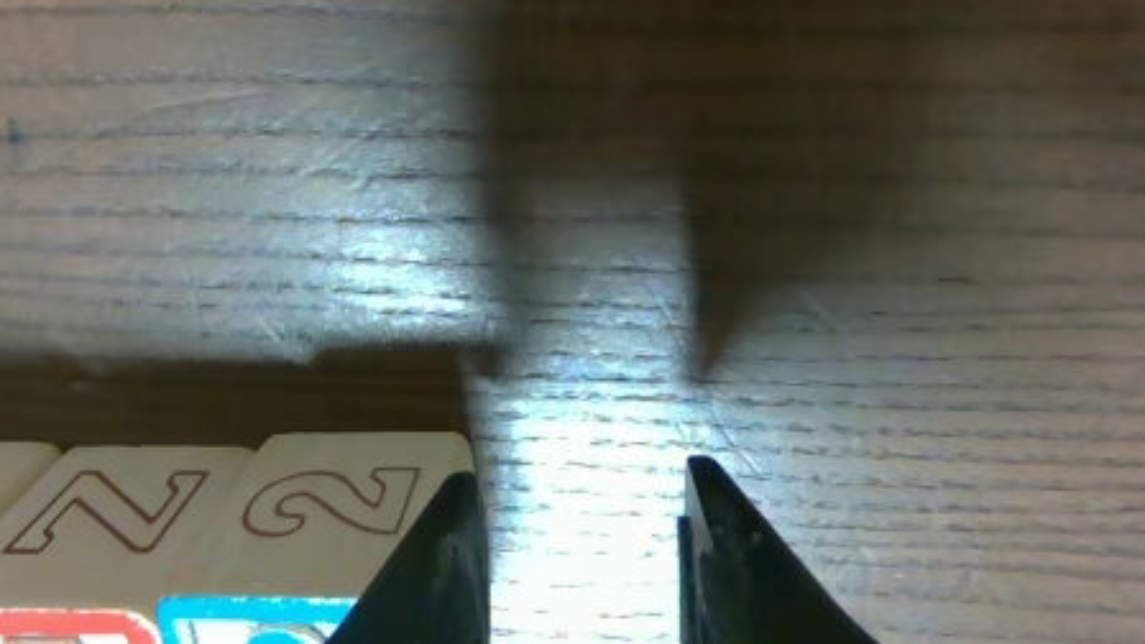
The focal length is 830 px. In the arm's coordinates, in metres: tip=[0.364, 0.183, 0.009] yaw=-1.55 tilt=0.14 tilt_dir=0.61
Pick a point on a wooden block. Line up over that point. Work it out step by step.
Wooden block: at (333, 491)
Spot straight below the gripper: (570, 457)
Error right in the picture ≈ -0.028 m
Error up in the picture ≈ 0.002 m
Picture right, in the arm's axes = (cos(yaw), sin(yaw)) = (cos(-1.55), sin(-1.55)) = (0.021, -1.000)
Picture up, in the arm's axes = (-sin(yaw), cos(yaw)) = (1.000, 0.021)
Move = error right × picture right + error up × picture up = -0.028 × (0.021, -1.000) + 0.002 × (1.000, 0.021) = (0.001, 0.028) m
New position = tip + move = (0.364, 0.183) + (0.001, 0.028) = (0.365, 0.211) m
Length of the move = √(0.001² + 0.028²) = 0.028 m
Lined up before moving (within 0.02 m)? 0.028 ≥ 0.02, so no
